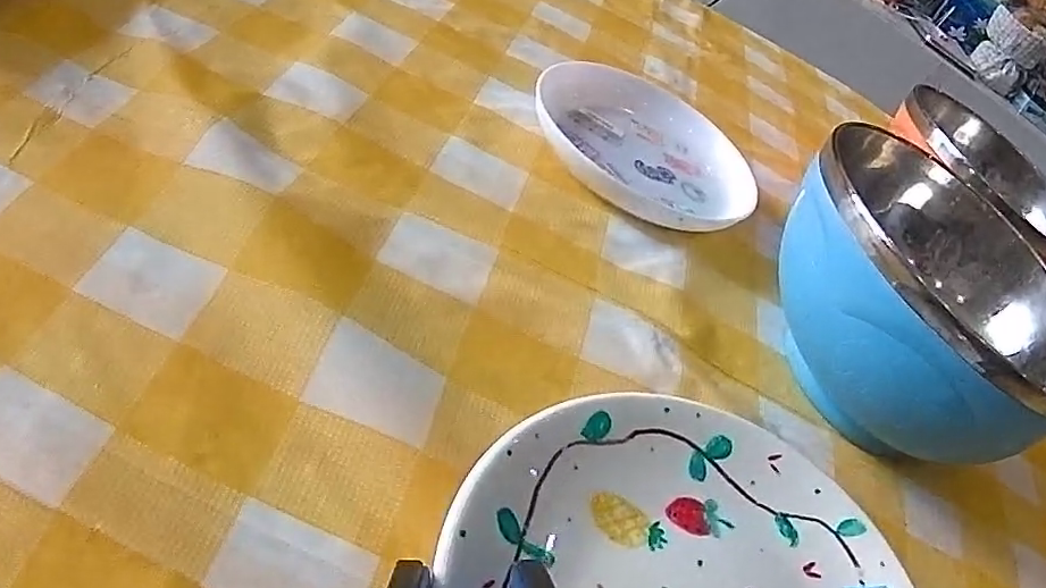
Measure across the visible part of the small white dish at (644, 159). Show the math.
Real span ≈ 9.8 cm
Edge pixels: (537, 79), (746, 219)
Apparent span = √((746 − 537)² + (219 − 79)²) = 252 px
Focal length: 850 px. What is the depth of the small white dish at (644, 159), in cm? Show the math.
Distance from the camera = focal length × real span / apparent span = 850 × 9.8 / 252 = 33.1 cm
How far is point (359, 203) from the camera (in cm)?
24.5
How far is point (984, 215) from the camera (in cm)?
28.2
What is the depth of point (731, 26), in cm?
51.9
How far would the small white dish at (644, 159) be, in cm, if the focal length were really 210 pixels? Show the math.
Distance from the camera = focal length × real span / apparent span = 210 × 9.8 / 252 = 8.2 cm
